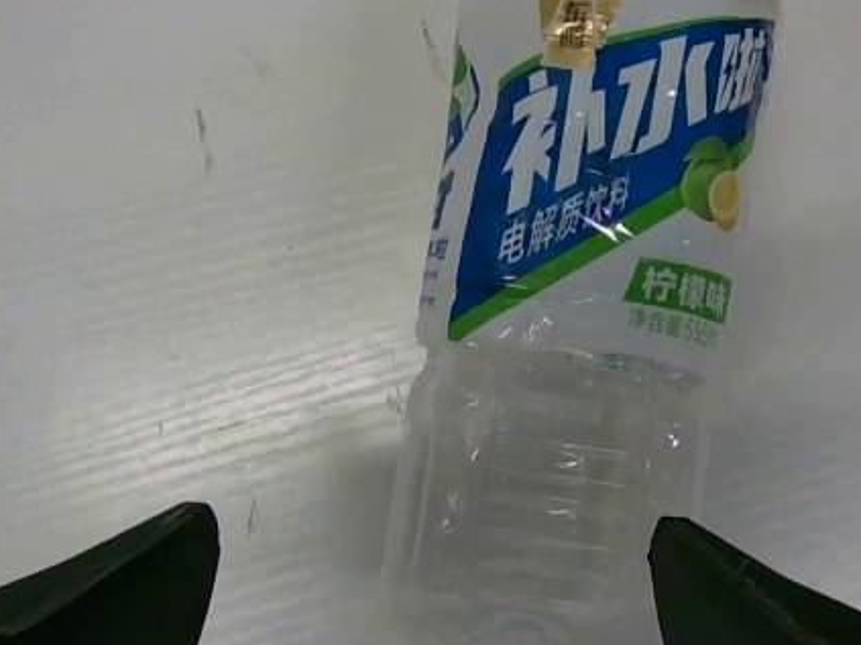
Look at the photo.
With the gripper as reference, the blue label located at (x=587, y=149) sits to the right.
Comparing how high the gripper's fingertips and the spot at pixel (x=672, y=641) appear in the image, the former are higher.
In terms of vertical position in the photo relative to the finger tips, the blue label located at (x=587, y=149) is further up.
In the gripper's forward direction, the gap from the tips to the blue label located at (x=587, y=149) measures 56 mm.
